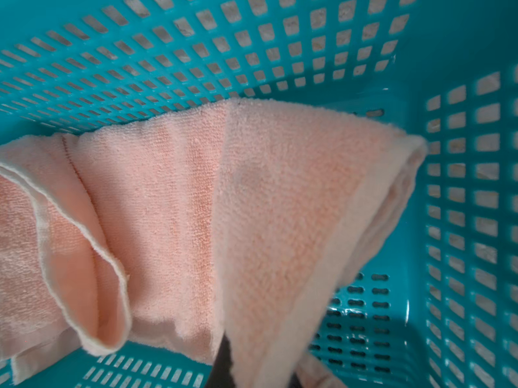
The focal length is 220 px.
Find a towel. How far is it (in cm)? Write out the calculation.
Pixel: (177, 228)
Endpoints: (192, 358), (197, 108)
Span in the image = √((197 - 192)² + (358 - 108)²) = 250 px
Real span ≈ 18.5 cm
Depth = focal length · real span / span in the image = 220 · 18.5 / 250 = 16.3 cm
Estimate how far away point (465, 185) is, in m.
0.110
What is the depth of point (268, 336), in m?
0.066
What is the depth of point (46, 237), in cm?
16.7
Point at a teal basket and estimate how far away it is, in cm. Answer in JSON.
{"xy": [457, 311], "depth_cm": 12.7}
